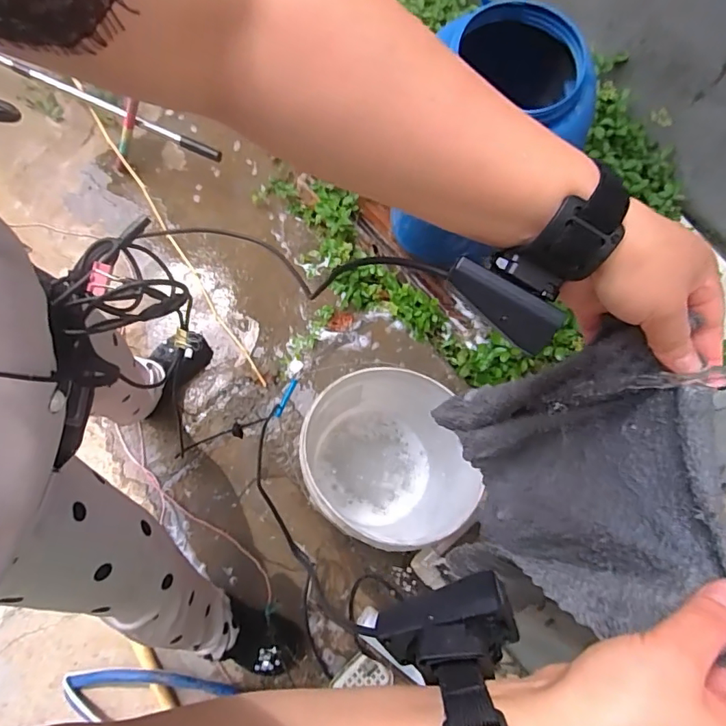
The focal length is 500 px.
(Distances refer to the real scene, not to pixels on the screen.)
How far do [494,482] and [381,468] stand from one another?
2.019 feet

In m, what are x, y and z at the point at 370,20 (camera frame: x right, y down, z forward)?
(0.003, -0.153, 0.225)

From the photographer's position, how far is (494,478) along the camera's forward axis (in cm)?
55.4

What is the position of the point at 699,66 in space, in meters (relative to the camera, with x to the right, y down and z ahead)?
(0.763, -0.676, 1.193)

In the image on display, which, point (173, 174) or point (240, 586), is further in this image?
point (173, 174)

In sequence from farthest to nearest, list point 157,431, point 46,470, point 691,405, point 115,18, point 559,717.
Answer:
point 157,431
point 691,405
point 46,470
point 559,717
point 115,18

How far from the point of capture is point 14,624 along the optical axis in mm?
1019

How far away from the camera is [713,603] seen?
24.8 centimetres

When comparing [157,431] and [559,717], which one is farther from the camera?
[157,431]

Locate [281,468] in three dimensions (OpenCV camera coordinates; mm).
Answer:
(-195, 249, 1154)

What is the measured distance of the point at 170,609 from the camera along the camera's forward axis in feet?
2.292

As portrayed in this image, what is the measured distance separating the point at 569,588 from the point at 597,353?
0.154 metres

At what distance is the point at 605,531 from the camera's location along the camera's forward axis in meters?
0.339

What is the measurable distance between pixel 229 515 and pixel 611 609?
948mm

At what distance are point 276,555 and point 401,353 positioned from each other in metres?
0.564

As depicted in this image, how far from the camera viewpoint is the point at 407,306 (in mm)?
1254

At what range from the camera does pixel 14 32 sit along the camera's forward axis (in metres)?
0.183

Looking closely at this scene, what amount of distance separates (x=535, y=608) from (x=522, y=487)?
0.149 meters

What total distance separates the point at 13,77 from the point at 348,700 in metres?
1.810

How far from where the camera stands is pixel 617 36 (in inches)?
49.64

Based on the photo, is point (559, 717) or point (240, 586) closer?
point (559, 717)

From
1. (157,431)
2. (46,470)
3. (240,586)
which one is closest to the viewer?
(46,470)

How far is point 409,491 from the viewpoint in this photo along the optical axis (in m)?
1.130
